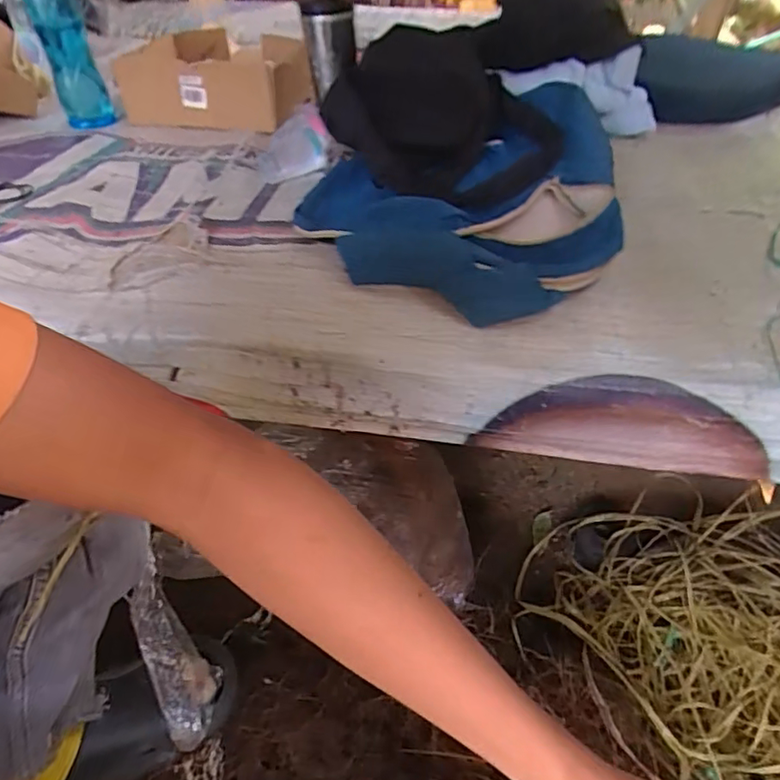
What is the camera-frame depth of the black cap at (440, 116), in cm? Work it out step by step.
Opposite edges: (372, 43), (513, 196)
True size across the line of sight ≈ 26.8 cm
Size in the image = √((513 - 372)² + (196 - 43)²) = 208 px
Focal length ≈ 550 px
Distance = focal length · true size / size in the image = 550 · 26.8 / 208 = 70.9 cm
